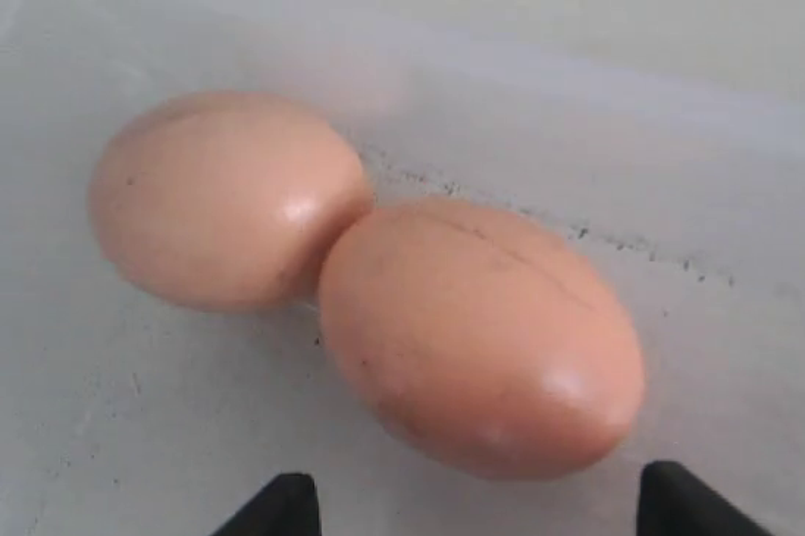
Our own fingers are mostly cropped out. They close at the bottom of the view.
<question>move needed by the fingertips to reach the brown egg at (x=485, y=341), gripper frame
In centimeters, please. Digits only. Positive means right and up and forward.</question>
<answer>[0.1, 3.4, -0.4]</answer>
